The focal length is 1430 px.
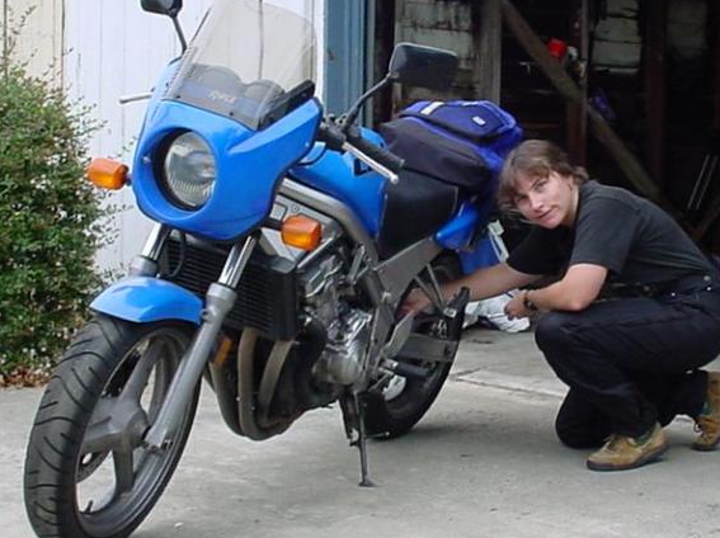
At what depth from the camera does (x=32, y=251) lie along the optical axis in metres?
6.49

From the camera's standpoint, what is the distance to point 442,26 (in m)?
8.55

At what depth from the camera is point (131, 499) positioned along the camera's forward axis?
400 centimetres

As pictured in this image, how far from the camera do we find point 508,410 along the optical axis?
229 inches

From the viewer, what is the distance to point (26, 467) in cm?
366

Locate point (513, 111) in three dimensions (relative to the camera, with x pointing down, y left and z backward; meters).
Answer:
(-1.06, -1.03, -9.51)

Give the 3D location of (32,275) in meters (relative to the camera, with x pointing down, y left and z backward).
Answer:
(0.03, 1.47, -6.44)

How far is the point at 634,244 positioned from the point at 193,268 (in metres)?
1.52

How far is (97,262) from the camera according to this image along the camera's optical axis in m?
7.77

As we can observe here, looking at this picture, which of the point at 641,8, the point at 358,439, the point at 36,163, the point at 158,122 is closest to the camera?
the point at 158,122

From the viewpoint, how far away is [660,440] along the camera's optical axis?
479 centimetres

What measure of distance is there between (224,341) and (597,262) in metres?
1.23

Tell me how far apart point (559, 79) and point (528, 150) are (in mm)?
4644

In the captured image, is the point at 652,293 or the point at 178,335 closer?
the point at 178,335

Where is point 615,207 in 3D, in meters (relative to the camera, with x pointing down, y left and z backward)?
(-0.20, -0.83, -4.63)

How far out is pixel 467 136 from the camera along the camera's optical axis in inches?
191

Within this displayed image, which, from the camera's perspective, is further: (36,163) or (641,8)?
(641,8)

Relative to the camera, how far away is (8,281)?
6.41 meters

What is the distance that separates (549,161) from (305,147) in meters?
1.05

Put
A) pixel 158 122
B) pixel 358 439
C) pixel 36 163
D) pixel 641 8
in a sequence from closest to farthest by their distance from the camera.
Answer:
pixel 158 122 < pixel 358 439 < pixel 36 163 < pixel 641 8

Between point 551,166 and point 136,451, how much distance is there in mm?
1625

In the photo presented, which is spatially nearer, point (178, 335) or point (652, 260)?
point (178, 335)

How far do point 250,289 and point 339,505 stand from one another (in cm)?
80
